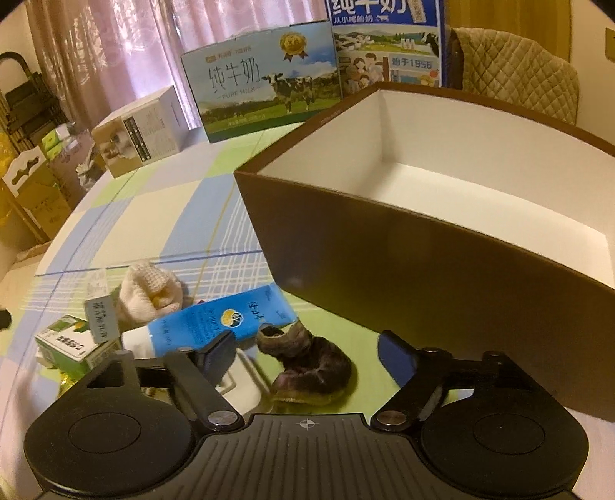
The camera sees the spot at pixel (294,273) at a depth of 22 centimeters.
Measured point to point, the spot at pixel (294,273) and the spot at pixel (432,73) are 45 centimeters apart.
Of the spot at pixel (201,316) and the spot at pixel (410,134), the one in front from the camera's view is the spot at pixel (201,316).
